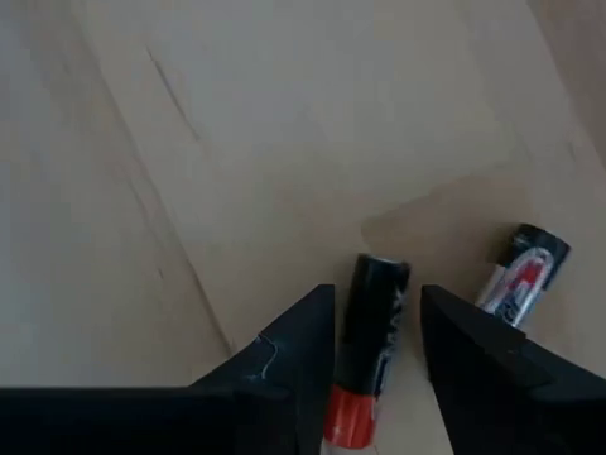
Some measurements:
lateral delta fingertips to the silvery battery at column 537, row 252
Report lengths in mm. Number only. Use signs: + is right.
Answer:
40
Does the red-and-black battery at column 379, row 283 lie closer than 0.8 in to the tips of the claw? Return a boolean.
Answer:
true
